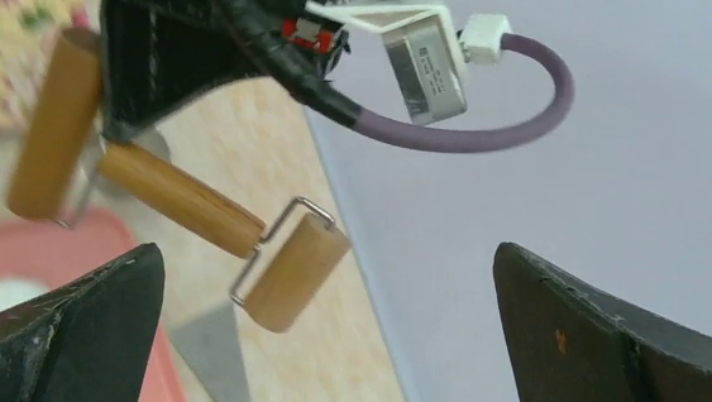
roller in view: 1
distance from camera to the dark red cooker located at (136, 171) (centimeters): no dark red cooker in view
